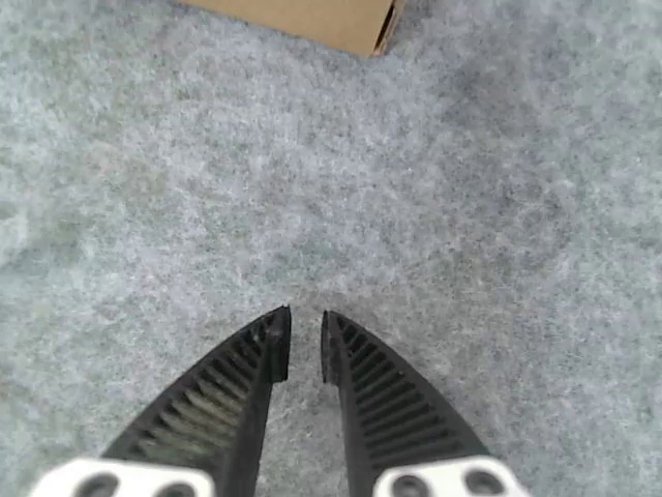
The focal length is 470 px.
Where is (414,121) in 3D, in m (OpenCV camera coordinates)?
(0.023, -0.040, 0.147)

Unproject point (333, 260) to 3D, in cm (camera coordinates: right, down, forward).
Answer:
(-0.2, 0.3, 14.0)

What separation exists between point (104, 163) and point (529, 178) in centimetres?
12.9

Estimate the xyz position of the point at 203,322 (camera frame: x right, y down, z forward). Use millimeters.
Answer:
(-40, 21, 135)

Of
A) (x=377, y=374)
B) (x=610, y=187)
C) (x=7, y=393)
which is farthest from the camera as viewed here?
(x=610, y=187)

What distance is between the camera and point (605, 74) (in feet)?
0.503

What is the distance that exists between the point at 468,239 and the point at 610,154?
5.6cm

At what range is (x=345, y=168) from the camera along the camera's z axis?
0.143 meters

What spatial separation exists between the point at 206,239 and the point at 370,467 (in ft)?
0.272

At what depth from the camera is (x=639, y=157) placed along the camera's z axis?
153 mm

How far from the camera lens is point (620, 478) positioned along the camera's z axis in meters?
0.144

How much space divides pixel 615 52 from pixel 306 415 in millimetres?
153

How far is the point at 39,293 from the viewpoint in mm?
132

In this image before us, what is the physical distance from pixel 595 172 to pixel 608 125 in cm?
1.6

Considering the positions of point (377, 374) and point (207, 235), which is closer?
point (377, 374)

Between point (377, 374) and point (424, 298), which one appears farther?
point (424, 298)

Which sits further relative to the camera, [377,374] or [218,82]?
[218,82]

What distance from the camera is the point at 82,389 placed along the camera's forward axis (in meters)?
0.131

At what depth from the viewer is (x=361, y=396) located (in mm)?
98

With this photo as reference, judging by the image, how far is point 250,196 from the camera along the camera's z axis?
0.459 ft

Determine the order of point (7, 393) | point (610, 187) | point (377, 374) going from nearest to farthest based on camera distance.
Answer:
1. point (377, 374)
2. point (7, 393)
3. point (610, 187)

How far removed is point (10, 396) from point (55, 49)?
10.1 cm

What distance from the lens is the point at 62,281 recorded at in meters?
0.133
